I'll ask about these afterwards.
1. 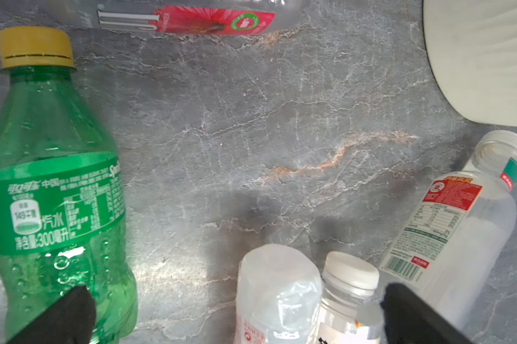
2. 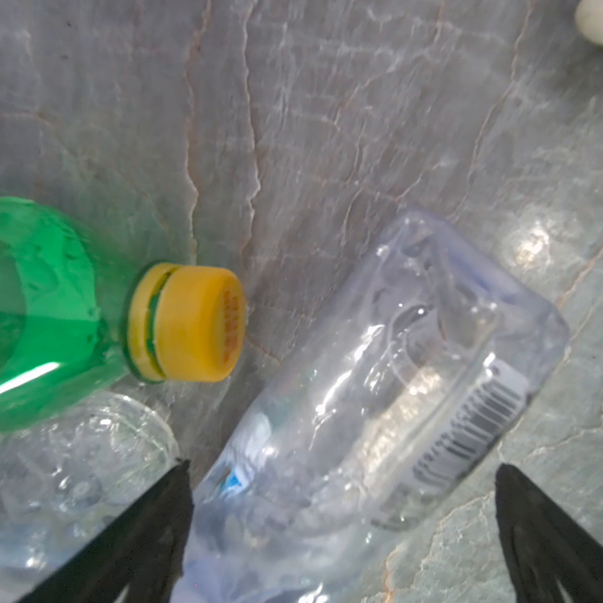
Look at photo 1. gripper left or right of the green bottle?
Right
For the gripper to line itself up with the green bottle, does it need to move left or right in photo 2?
Left
